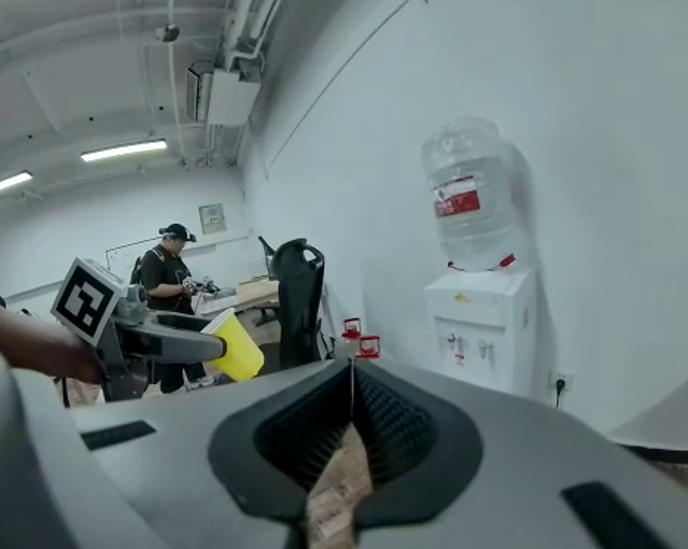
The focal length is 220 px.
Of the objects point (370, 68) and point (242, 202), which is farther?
point (242, 202)

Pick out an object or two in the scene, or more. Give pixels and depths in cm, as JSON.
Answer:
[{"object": "cup", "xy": [233, 348], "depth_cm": 25.1}, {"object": "dispenser", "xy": [481, 327], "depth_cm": 58.0}]

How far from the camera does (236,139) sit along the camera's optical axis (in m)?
2.880

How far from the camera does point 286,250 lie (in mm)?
919

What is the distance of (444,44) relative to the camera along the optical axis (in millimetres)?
553

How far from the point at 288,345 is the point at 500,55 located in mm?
1356

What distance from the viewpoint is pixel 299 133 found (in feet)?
5.302

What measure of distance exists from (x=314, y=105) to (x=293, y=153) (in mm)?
509

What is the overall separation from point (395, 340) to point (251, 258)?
10.619ft

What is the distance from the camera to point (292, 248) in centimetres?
94.8

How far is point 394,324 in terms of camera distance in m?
1.321

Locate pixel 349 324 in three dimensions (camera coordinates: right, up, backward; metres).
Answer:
(0.034, -0.298, -1.323)

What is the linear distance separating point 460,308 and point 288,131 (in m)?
2.002

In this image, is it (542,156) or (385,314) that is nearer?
(542,156)

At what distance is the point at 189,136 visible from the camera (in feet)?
7.954

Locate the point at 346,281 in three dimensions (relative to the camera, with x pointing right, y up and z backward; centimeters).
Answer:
(2.1, -5.5, -161.4)

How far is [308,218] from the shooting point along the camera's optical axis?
183.3 cm

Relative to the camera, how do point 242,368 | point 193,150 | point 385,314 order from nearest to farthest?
1. point 242,368
2. point 385,314
3. point 193,150
